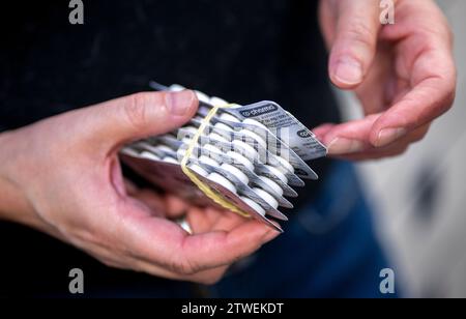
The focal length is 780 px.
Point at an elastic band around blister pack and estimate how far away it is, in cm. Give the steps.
Location: (196, 178)
Endpoints: (201, 121), (225, 208)
Size in the image = sqrt((225 - 201)^2 + (208 - 121)^2) = 90 px
Actual size: about 4.7 cm
Distance = focal length * actual size / size in the image = 780 * 4.7 / 90 = 40.7 cm
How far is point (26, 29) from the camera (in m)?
0.439
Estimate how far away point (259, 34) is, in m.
0.513
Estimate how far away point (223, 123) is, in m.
0.390
